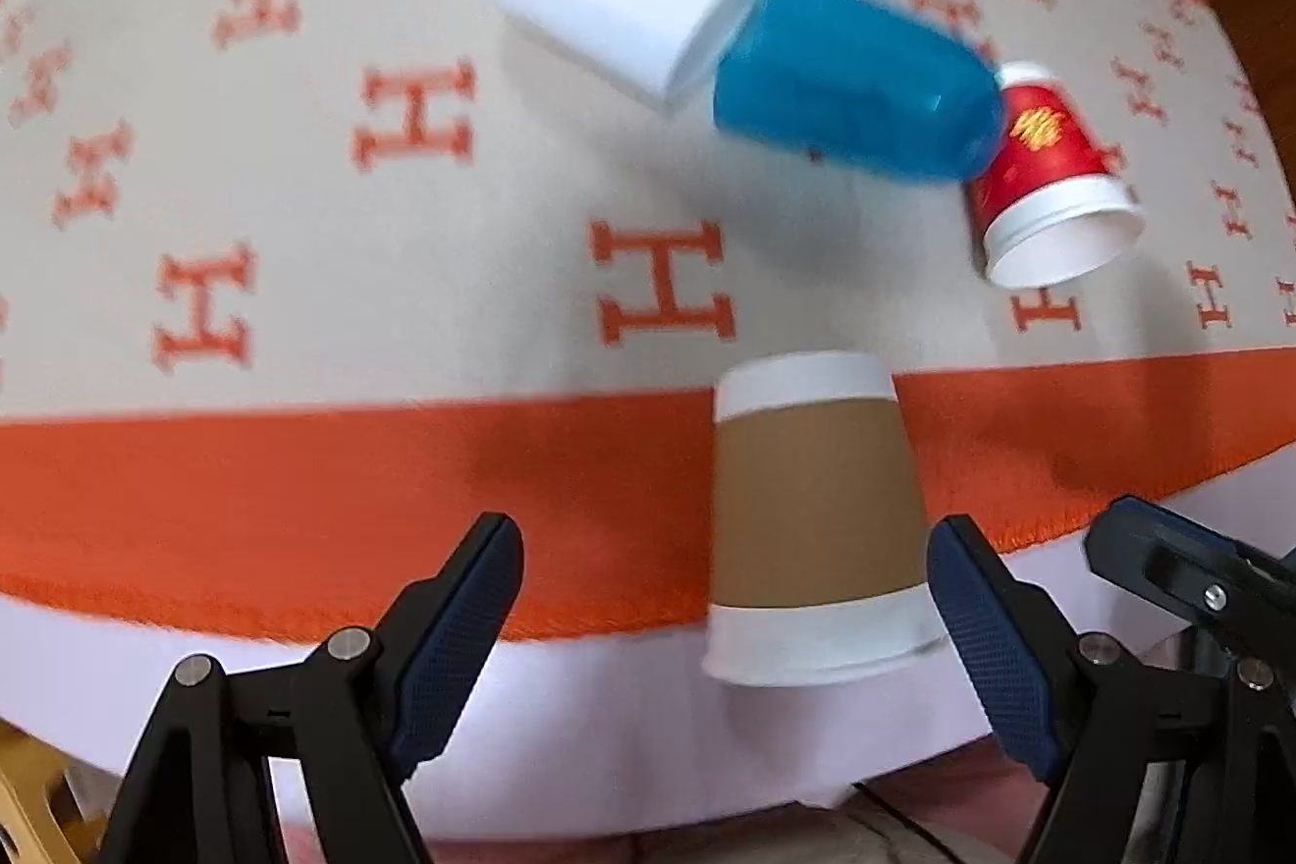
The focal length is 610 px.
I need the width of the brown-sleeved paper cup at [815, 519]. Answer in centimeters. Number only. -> 5.8
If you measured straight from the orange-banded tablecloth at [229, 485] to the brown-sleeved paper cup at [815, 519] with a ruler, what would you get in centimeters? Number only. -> 18.9
